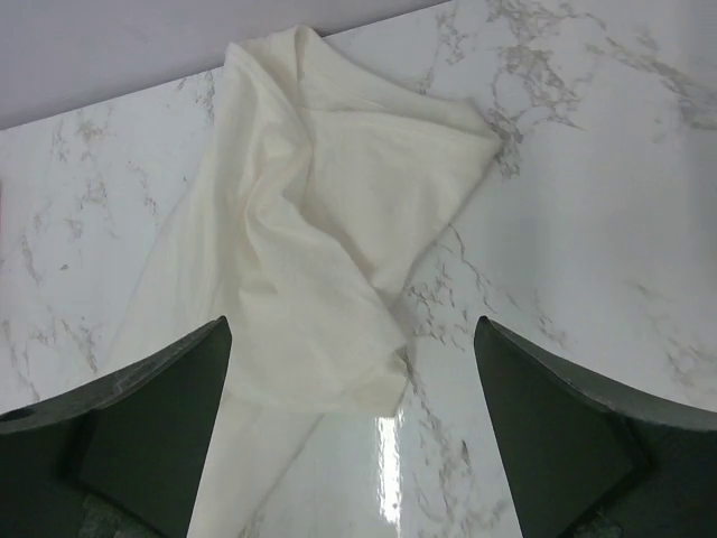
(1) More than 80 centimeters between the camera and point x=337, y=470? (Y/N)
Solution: N.
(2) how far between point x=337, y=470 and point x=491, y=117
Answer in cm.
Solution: 27.6 centimeters.
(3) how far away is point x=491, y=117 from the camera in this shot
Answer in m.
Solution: 0.300 meters.
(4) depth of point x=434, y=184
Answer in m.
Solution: 0.312 meters.
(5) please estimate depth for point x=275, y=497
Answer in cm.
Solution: 34.2 centimeters.
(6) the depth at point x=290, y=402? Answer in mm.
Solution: 342 millimeters.
